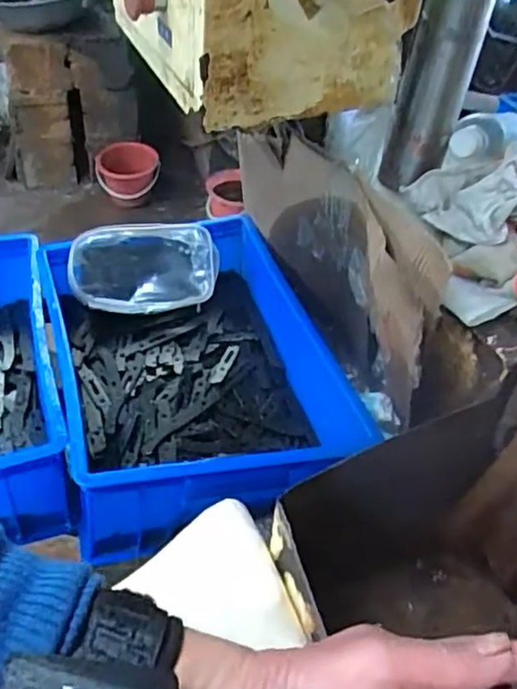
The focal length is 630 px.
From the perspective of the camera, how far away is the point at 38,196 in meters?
2.176

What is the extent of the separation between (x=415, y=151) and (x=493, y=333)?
0.229 m

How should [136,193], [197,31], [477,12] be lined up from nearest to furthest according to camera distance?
[197,31] < [477,12] < [136,193]

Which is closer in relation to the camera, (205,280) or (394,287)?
(394,287)

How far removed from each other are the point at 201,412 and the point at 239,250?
0.279 meters

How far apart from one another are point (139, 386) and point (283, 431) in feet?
0.596

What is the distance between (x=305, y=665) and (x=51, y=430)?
391 millimetres

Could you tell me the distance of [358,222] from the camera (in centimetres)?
65.2

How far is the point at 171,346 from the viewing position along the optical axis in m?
0.817

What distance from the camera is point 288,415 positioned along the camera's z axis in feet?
2.557

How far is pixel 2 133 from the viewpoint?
231.0cm

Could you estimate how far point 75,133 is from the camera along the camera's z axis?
84.82 inches

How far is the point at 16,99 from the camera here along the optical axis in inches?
76.29

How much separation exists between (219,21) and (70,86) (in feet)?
5.777

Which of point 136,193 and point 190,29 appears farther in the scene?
point 136,193

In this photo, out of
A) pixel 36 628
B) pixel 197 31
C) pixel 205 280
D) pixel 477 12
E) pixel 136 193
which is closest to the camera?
pixel 36 628

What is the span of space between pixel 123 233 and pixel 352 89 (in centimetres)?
39.9

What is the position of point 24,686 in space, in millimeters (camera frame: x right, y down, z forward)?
(-91, 130, 252)

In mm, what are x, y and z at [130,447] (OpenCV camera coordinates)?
(-144, 112, 704)

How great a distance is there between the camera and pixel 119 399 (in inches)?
29.64

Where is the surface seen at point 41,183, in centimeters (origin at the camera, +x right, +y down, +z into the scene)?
(-79.0, -58.5, 216.5)

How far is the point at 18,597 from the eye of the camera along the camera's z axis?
11.44 inches
